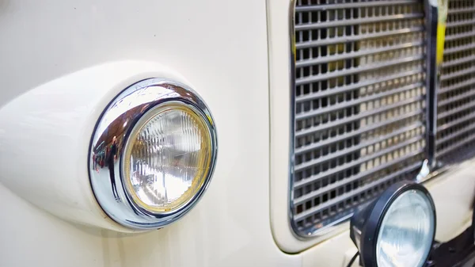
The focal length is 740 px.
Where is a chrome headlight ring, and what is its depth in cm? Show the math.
Pixel: (119, 137)
Opposite edges: (116, 221), (162, 78)
Size in pixels = √((162 − 116)² + (221 − 78)²) = 150 px
Real size ≈ 23.0 cm
Depth = focal length × real size / size in pixels = 740 × 23.0 / 150 = 113.5 cm
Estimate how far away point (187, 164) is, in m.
1.216
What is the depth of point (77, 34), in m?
1.170
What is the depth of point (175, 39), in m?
1.287
